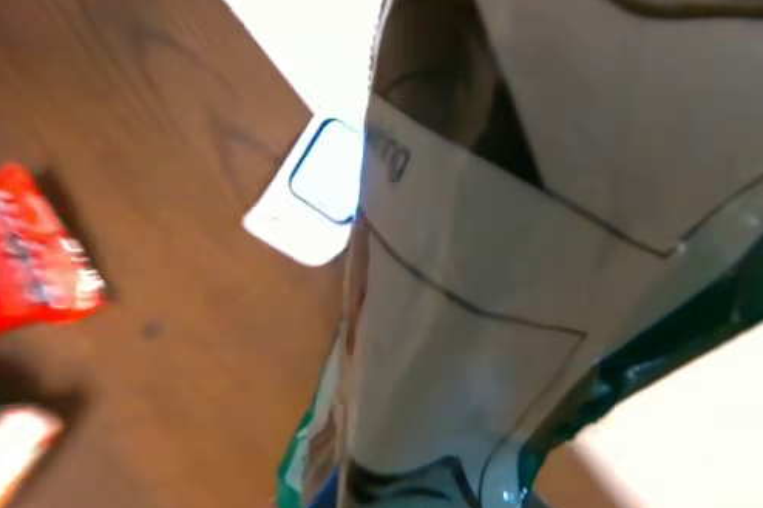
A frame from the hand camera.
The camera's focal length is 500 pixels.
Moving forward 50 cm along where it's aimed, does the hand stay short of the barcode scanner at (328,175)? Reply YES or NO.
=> NO.
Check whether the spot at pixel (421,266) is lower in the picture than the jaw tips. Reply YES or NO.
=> NO.
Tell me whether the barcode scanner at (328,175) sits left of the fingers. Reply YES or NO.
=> YES.
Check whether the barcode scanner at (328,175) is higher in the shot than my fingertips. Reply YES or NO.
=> YES.
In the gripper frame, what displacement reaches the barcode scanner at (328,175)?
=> Left by 8.0 cm, down by 6.9 cm, forward by 36.8 cm.
